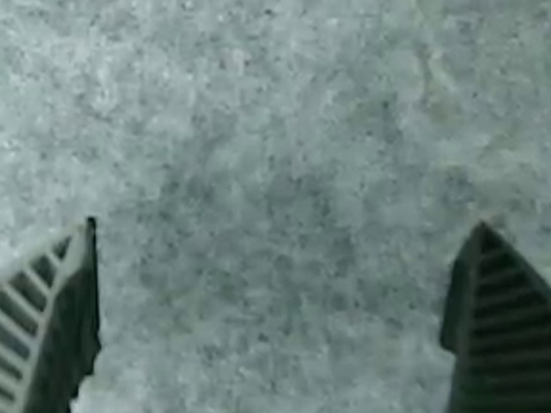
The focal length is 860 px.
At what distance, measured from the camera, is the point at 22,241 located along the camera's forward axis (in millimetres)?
145

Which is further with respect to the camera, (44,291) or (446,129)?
(446,129)

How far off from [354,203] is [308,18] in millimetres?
32

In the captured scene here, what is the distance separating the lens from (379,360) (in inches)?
5.97

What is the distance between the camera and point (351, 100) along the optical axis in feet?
0.485

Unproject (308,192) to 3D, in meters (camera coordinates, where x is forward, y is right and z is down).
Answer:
(0.148, 0.006, -0.002)

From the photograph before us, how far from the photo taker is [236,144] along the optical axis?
0.146 meters

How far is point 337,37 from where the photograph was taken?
14.7 centimetres

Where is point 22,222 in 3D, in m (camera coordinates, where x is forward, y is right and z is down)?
(0.144, -0.043, 0.003)

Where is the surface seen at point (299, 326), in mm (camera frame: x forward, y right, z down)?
(150, 4, 20)

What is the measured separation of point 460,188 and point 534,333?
4.7 centimetres

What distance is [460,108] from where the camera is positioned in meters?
0.150

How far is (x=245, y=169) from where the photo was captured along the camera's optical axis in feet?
0.482

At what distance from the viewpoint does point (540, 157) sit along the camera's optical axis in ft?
0.497

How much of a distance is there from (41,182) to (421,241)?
0.065 m

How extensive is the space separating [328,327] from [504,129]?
0.045 metres

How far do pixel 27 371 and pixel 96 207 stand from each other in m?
0.052

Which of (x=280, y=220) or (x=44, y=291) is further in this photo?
(x=280, y=220)

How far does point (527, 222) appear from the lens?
152 millimetres

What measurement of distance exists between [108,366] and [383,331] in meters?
0.047
